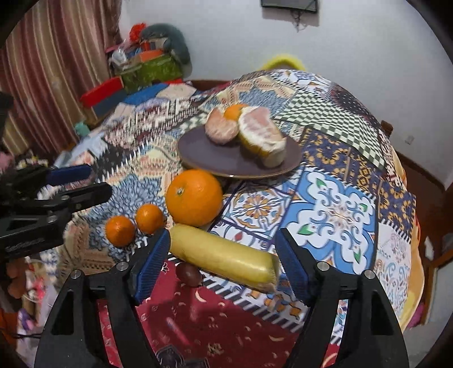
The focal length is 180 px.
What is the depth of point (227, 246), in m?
0.145
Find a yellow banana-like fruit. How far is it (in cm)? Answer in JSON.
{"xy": [224, 259], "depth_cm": 13.7}
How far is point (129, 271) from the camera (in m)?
0.068
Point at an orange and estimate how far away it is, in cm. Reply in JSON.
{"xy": [194, 196], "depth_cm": 16.9}
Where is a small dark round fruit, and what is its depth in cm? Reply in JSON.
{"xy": [188, 274], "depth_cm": 14.3}
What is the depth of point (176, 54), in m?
1.207
